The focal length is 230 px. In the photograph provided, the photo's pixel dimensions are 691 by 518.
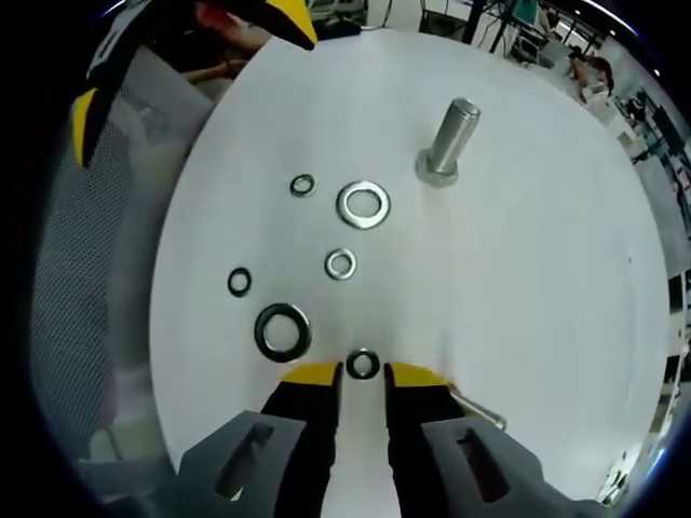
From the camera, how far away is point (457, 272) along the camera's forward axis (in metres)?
0.138

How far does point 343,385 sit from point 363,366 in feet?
0.054

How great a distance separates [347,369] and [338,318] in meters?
0.030

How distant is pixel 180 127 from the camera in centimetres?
15.9

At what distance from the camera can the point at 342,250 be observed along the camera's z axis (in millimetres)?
140

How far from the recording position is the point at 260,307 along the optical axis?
13.1 centimetres

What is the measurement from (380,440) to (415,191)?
0.551 ft

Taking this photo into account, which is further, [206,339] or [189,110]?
[189,110]

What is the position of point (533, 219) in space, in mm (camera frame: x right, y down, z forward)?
(156, -38, 151)

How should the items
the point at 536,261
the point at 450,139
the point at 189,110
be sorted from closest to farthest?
the point at 450,139 → the point at 536,261 → the point at 189,110

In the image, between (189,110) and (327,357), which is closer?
(327,357)

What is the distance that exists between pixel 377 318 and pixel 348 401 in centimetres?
5.3

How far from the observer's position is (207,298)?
13.1 centimetres

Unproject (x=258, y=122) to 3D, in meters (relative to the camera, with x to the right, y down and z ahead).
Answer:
(-0.090, -0.134, 0.174)

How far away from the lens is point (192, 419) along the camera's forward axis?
4.21 inches

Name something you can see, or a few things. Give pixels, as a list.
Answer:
- thin small bolt (475, 408)

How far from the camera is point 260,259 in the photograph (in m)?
0.139

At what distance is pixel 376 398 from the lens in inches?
4.62
